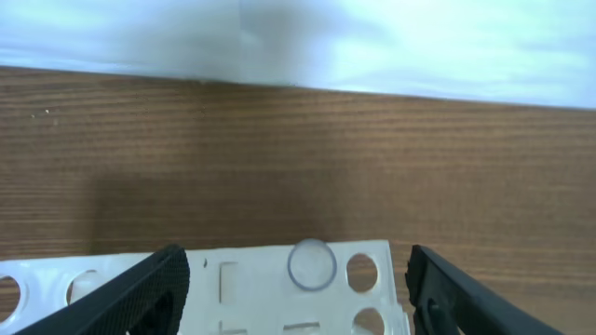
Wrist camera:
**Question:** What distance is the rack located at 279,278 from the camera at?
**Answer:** 5.3 inches

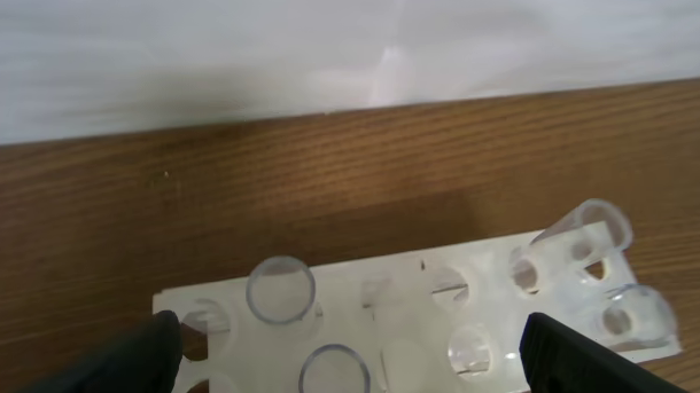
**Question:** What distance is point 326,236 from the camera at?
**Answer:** 9.3 inches

